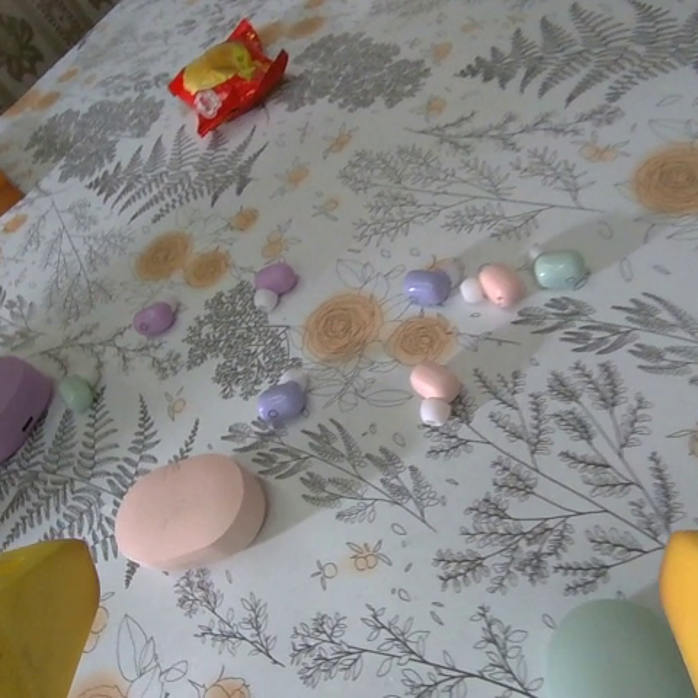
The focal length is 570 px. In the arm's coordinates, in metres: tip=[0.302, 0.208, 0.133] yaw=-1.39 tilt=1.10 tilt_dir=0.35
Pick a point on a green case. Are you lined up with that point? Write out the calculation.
Green case: pixel (612, 656)
Where the gripper would land, going straight down: (492, 658)
Error right in the picture ≈ 0.037 m
Error up in the picture ≈ -0.005 m
Picture right, in the arm's axes = (cos(yaw), sin(yaw)) = (cos(-1.39), sin(-1.39)) = (0.180, -0.984)
Picture up, in the arm's axes = (-sin(yaw), cos(yaw)) = (0.984, 0.180)
Move = error right × picture right + error up × picture up = 0.037 × (0.180, -0.984) + (-0.005) × (0.984, 0.180) = (0.002, -0.037) m
Goal = tip + move = (0.302, 0.208) + (0.002, -0.037) = (0.304, 0.171) m
Length of the move = √(0.002² + (-0.037)²) = 0.037 m
Lined up (within 0.02 m)? 0.037 ≥ 0.02, so no
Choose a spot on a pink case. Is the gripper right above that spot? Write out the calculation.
Pink case: pixel (194, 509)
Where the gripper would land, going straight down: (492, 658)
Error right in the picture ≈ -0.103 m
Error up in the picture ≈ 0.053 m
Picture right, in the arm's axes = (cos(yaw), sin(yaw)) = (cos(-1.39), sin(-1.39)) = (0.180, -0.984)
Picture up, in the arm's axes = (-sin(yaw), cos(yaw)) = (0.984, 0.180)
Move = error right × picture right + error up × picture up = -0.103 × (0.180, -0.984) + 0.053 × (0.984, 0.180) = (0.034, 0.111) m
Goal = tip + move = (0.302, 0.208) + (0.034, 0.111) = (0.336, 0.319) m
Length of the move = √(0.034² + 0.111²) = 0.116 m
Lined up (within 0.02 m)? 0.116 ≥ 0.02, so no
